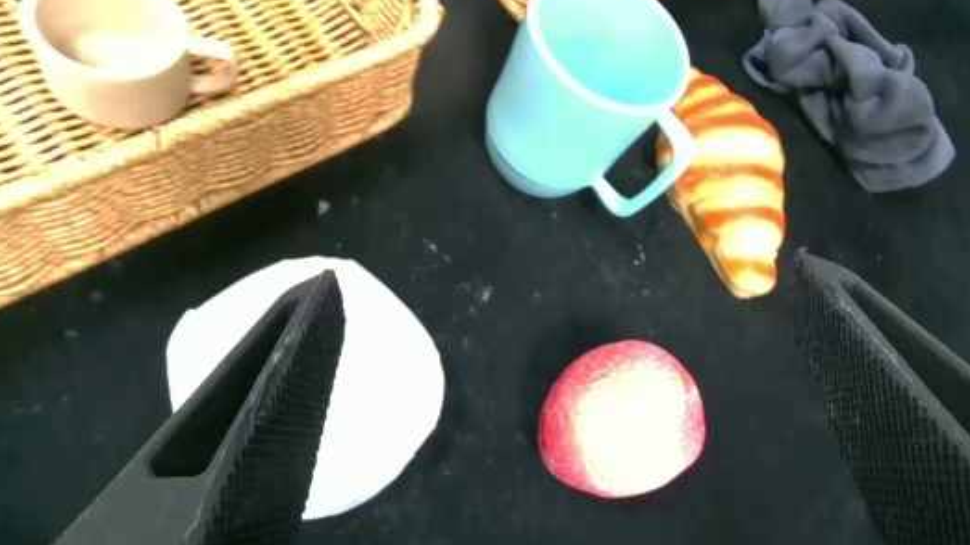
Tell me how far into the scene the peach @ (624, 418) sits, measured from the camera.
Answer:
The peach @ (624, 418) sits about 9.5 in away.
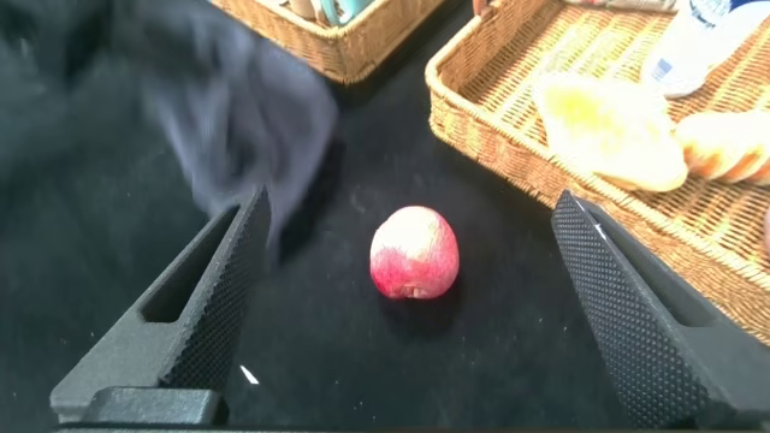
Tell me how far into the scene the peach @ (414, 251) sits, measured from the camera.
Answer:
The peach @ (414, 251) sits about 10.8 in away.
